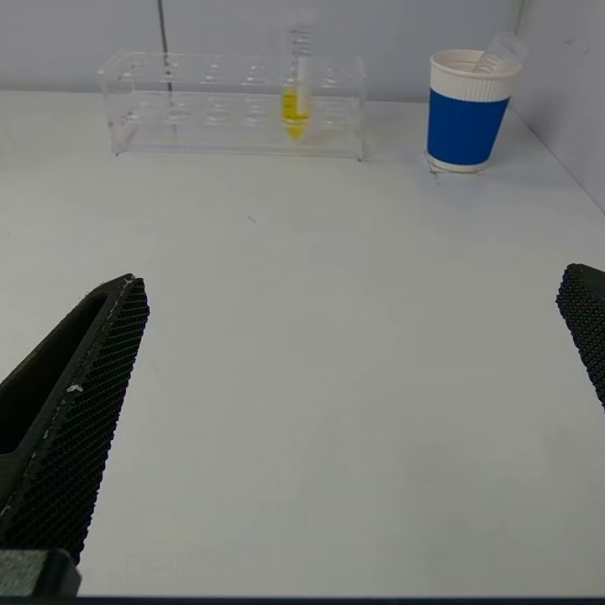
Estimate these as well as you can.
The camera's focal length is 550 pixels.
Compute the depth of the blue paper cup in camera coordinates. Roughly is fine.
Roughly 45 cm from the viewpoint.

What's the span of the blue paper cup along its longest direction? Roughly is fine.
I make the blue paper cup about 11 cm.

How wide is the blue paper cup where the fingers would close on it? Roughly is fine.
roughly 6 cm

